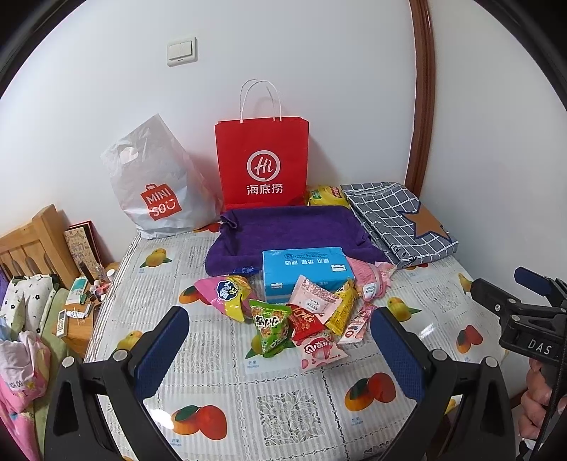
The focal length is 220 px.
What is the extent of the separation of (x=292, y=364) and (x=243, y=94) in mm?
643

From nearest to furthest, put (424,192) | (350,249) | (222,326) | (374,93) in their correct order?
(222,326)
(350,249)
(374,93)
(424,192)

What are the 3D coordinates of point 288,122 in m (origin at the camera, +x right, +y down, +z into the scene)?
(0.022, -0.293, 0.455)

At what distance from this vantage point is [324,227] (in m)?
0.567

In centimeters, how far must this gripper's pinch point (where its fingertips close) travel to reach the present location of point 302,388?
20.6

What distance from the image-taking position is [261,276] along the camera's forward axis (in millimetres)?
429

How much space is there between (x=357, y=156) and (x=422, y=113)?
0.321 meters

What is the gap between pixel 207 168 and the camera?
60.7 cm

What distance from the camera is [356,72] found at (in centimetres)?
48.6

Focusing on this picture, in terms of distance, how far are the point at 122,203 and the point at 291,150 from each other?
1.524ft

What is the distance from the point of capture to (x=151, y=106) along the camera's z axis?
17.80 inches

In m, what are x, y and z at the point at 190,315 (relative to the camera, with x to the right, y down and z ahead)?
(-0.159, 0.123, 0.349)

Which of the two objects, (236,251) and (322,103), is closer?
(236,251)

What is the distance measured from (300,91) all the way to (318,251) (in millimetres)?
473

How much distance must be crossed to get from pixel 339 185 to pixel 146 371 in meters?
0.749

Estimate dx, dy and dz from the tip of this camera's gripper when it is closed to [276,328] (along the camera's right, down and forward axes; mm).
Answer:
(-4, 78, 156)

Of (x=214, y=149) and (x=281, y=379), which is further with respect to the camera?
(x=214, y=149)

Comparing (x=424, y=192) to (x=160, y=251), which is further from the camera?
(x=424, y=192)

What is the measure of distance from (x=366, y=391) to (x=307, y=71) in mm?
751

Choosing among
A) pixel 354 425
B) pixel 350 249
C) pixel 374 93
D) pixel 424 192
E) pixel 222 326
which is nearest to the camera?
pixel 354 425

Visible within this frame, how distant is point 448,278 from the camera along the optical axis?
0.408 meters

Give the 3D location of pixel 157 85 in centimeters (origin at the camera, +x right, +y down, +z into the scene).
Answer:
(-34.7, -45.7, 42.1)

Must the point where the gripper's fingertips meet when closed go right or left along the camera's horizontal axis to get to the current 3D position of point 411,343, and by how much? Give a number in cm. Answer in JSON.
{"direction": "right", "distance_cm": 5.4}

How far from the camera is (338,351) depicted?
0.280 m

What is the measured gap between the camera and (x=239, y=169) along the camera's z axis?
519mm

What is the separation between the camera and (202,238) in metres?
0.533

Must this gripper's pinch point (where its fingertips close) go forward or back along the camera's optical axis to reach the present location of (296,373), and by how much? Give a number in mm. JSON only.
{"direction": "forward", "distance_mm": 140}
